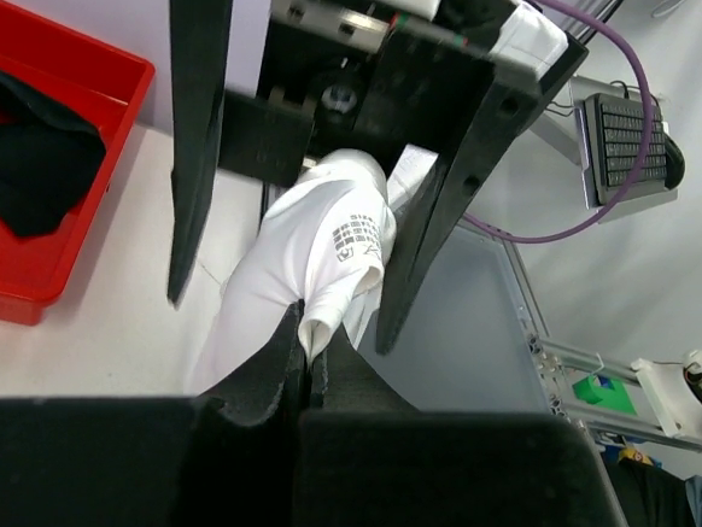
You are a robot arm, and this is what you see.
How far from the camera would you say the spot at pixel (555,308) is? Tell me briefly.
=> 42.9 inches or so.
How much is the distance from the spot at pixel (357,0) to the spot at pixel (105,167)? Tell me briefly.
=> About 17.6 inches apart.
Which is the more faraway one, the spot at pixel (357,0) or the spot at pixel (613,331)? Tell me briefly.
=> The spot at pixel (613,331) is deeper.
